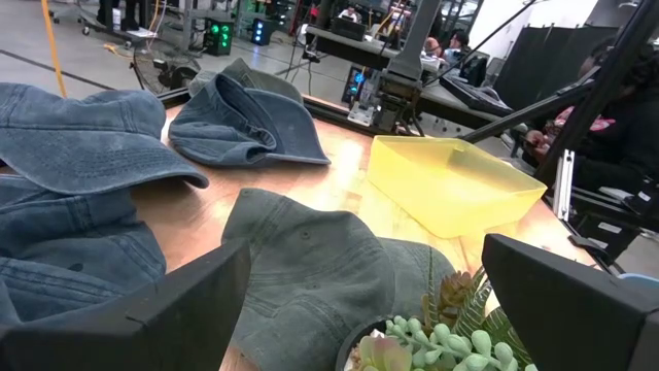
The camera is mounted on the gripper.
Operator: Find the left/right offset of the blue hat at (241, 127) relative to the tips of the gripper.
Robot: Left 0.146 metres
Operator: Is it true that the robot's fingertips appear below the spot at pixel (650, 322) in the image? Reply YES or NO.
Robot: NO
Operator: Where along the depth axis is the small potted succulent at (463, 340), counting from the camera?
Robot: 0.145 metres
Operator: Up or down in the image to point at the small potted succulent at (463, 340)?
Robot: Down
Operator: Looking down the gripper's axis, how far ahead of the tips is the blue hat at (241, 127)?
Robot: 0.396 metres
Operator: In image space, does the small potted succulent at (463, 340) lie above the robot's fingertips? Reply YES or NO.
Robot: NO
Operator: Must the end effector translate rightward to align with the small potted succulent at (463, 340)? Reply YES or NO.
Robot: YES
